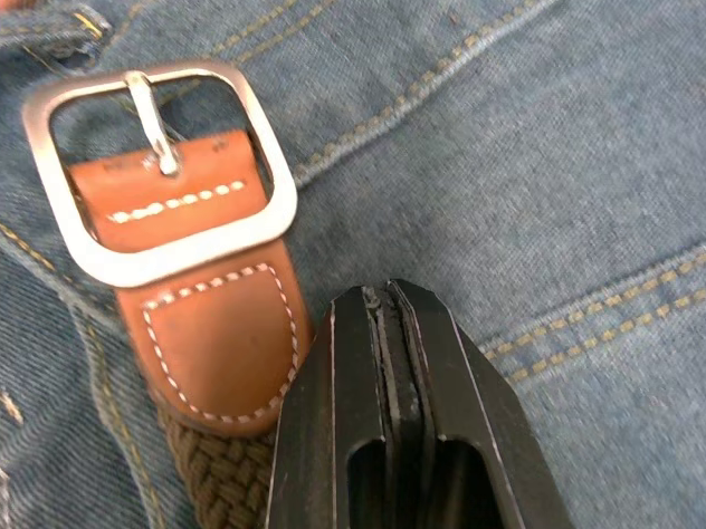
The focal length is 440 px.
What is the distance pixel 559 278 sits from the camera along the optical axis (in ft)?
0.308

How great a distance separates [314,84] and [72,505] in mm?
102

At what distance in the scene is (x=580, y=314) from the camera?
9.2cm

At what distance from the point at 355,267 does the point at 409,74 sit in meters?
0.049

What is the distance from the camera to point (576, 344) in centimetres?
9.0

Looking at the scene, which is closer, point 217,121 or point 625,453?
point 625,453

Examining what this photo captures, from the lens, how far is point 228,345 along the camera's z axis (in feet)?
0.284

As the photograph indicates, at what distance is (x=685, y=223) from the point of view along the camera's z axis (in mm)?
95

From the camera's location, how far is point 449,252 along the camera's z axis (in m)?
0.097

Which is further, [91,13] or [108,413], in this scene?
[91,13]

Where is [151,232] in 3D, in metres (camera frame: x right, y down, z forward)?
(-0.040, -0.006, 0.087)

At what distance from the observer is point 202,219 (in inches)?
3.53

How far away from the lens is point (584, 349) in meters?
0.090

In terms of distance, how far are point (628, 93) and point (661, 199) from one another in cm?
2.8

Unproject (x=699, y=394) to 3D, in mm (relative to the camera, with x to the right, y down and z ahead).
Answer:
(69, 26, 86)

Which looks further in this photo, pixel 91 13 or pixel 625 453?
pixel 91 13

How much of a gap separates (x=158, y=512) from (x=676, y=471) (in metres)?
0.097

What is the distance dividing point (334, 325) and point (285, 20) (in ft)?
0.271

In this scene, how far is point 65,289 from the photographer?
9.1cm

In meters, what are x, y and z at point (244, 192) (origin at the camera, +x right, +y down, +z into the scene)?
(-0.023, -0.015, 0.094)

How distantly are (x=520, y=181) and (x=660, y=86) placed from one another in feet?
0.147
